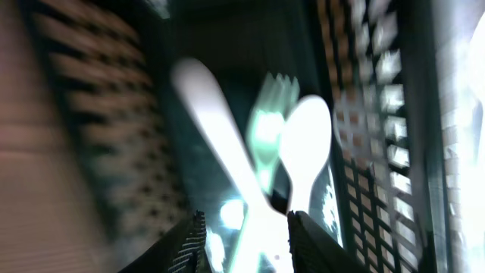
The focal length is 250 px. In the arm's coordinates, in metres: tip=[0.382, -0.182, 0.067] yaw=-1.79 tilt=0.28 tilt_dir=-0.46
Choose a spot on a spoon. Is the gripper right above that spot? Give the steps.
Spoon: pixel (305, 142)
Spot straight below the gripper: (235, 166)
Error right in the picture ≈ 0.046 m
Error up in the picture ≈ 0.017 m
Picture right, in the arm's axes = (cos(yaw), sin(yaw)) = (cos(-1.79), sin(-1.79)) = (-0.217, -0.976)
Picture up, in the arm's axes = (-sin(yaw), cos(yaw)) = (0.976, -0.217)
Move = error right × picture right + error up × picture up = 0.046 × (-0.217, -0.976) + 0.017 × (0.976, -0.217) = (0.007, -0.049) m
Goal = tip + move = (0.382, -0.182) + (0.007, -0.049) = (0.389, -0.231) m
Length of the move = √(0.007² + (-0.049)²) = 0.049 m
Lined up (within 0.02 m)? 0.049 ≥ 0.02, so no
